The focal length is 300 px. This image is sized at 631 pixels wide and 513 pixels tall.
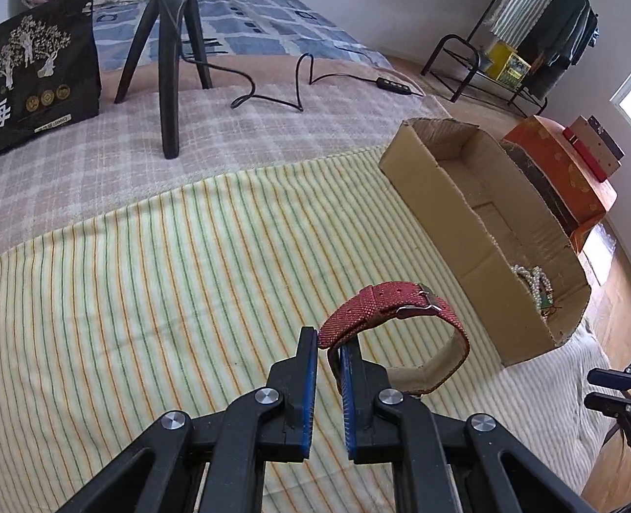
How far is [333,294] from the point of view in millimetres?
214

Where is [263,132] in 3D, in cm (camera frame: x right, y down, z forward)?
(-5.4, -12.7, 28.9)

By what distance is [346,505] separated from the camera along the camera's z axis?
0.138 metres

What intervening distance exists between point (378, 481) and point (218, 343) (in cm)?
13.7

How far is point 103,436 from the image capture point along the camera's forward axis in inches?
4.62

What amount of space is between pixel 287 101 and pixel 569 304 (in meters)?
0.416

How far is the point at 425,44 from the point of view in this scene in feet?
5.330

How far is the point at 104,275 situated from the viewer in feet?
0.546

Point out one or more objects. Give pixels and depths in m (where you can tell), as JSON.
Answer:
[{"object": "red woven watch strap", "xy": [393, 329]}, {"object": "black tripod", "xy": [168, 65], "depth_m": 0.200}, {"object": "orange box", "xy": [565, 172], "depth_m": 1.108}, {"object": "black snack bag", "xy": [16, 84]}]

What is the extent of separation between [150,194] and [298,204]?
12.2cm

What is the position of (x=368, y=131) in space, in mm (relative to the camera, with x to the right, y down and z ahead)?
(65, -156, 350)

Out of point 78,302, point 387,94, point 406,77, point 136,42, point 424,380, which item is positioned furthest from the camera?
point 406,77

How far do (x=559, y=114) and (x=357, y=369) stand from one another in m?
3.227

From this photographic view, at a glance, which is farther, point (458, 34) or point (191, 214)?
point (458, 34)

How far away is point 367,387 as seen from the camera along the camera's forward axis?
83mm

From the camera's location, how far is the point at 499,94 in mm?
2119

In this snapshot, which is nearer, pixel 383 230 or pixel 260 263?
pixel 260 263

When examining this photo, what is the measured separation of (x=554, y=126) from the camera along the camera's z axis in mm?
1248
